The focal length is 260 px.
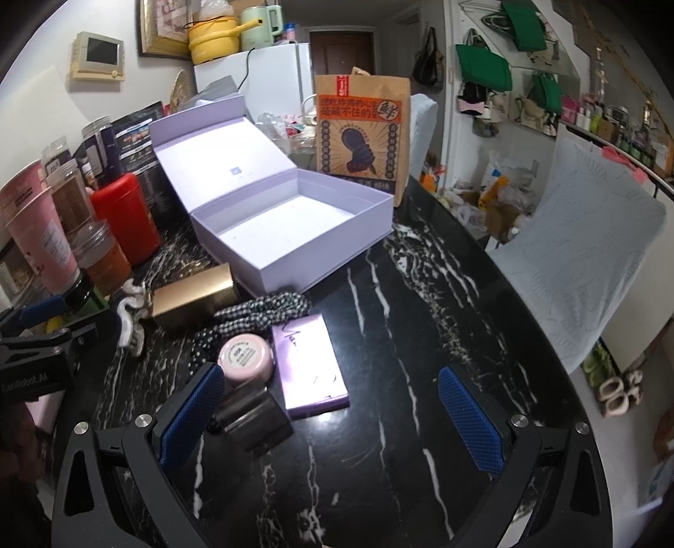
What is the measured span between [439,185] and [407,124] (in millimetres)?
1837

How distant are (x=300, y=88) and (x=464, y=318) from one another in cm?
110.9

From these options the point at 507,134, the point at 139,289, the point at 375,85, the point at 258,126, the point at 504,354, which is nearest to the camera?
the point at 504,354

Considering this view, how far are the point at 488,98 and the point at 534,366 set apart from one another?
203.1cm

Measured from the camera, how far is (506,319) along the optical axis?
0.792 ft

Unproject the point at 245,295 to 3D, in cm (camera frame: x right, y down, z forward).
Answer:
(-10.1, 0.9, 29.4)

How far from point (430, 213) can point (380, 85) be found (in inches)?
9.17

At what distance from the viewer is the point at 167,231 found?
0.44 metres

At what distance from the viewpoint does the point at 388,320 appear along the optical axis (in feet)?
0.84

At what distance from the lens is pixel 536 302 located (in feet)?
1.86

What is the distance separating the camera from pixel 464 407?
8.1 centimetres

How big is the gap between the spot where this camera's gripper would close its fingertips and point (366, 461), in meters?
0.10

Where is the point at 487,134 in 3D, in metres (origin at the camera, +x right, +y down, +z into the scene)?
(1.247, -1.230, 1.533)

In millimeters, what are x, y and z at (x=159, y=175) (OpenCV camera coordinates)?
(-348, -226, 402)

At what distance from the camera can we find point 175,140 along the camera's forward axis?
1.289 ft

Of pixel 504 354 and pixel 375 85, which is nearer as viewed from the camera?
pixel 504 354

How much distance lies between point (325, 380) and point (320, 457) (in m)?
0.06

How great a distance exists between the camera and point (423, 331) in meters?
0.24

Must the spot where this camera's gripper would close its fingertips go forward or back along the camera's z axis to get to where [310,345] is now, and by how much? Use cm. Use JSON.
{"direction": "forward", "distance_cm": 9.2}

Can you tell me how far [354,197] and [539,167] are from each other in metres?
2.06

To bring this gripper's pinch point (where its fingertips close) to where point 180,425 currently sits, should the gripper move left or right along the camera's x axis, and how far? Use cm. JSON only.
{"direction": "left", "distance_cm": 5.2}

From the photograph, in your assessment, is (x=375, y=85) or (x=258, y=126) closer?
(x=375, y=85)

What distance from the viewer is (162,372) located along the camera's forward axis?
218 mm

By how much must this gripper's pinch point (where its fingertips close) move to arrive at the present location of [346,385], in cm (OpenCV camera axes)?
(1.1, 4.5, 7.8)

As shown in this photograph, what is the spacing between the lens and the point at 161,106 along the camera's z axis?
13.83 inches

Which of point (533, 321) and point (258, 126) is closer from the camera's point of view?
point (533, 321)

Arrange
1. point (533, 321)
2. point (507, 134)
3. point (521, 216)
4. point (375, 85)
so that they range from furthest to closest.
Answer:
point (507, 134)
point (521, 216)
point (375, 85)
point (533, 321)
